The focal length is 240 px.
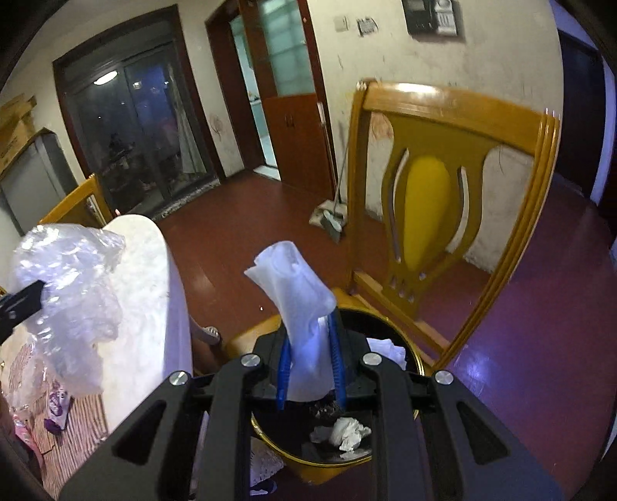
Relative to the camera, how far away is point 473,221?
12.46 inches

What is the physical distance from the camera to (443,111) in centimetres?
27.8

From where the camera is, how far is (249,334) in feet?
2.06

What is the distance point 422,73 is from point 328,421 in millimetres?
1331

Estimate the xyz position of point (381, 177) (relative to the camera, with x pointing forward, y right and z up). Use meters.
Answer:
(1.384, 0.435, 0.481)

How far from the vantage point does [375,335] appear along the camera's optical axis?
34.6cm

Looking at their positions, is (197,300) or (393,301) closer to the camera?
(393,301)

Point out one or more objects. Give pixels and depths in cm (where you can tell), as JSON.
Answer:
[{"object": "black gold-rimmed bin", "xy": [409, 358]}, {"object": "wooden chair", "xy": [455, 185], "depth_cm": 32.1}, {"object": "white tissue", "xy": [299, 308], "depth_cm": 9.2}]

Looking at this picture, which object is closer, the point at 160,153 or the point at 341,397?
the point at 341,397

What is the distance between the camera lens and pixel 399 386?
0.06 metres

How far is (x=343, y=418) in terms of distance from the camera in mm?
388

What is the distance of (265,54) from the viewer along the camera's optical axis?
1.50 meters

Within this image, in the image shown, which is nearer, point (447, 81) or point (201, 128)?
point (447, 81)

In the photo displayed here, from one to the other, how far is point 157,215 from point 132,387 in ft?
9.18

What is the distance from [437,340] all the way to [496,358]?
662mm

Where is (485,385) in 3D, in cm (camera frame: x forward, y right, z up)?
(67.9, 73.3, -55.2)

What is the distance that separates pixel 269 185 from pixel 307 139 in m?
0.82

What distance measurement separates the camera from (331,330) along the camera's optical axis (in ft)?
0.34
